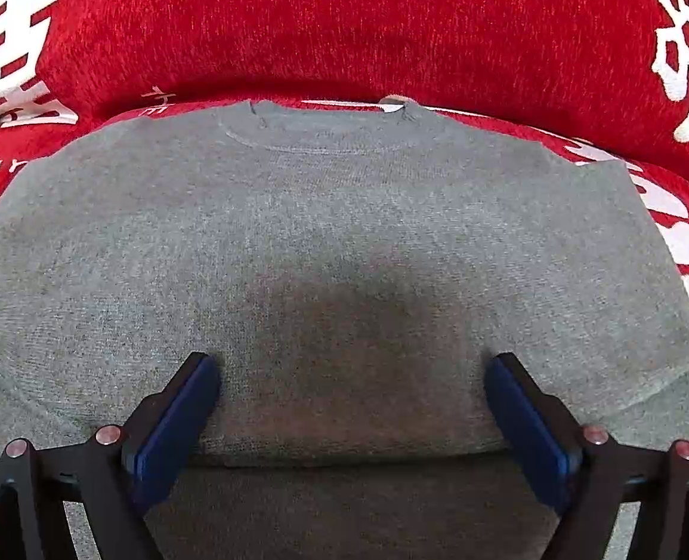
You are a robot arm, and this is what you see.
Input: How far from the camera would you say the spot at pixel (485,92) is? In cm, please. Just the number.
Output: 26.5
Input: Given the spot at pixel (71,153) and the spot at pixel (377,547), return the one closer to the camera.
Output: spot at pixel (377,547)
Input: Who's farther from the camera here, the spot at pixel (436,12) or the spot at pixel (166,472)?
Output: spot at pixel (436,12)
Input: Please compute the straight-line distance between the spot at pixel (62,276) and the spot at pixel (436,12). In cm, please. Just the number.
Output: 29.7
